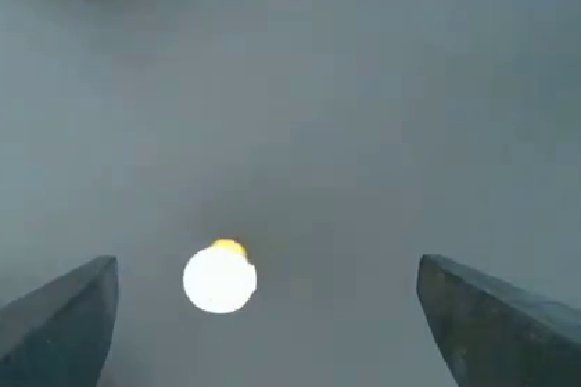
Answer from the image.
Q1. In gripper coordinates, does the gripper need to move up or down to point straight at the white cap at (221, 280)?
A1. The gripper should go down.

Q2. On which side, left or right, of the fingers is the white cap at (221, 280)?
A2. Looks like left.

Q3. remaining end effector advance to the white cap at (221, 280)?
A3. Looks like 6.6 cm.

